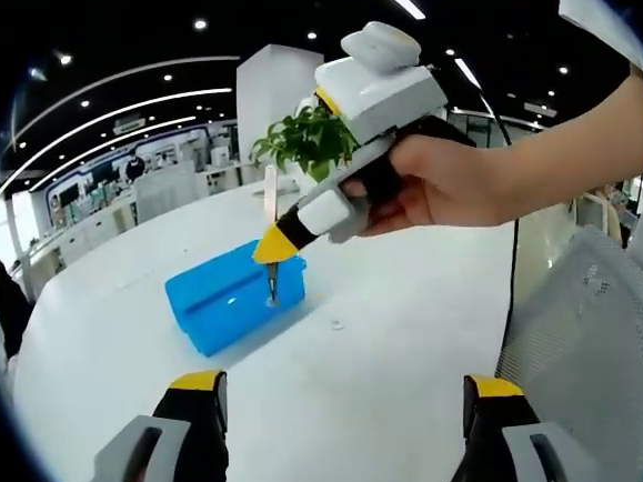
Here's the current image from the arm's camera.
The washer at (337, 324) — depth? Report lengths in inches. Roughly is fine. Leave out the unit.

10

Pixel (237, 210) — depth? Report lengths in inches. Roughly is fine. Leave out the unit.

28

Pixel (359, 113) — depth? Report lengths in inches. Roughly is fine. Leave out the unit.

5

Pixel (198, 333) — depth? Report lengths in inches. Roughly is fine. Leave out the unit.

8

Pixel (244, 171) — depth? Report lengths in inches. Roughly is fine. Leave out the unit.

127

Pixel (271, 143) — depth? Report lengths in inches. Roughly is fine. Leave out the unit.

27

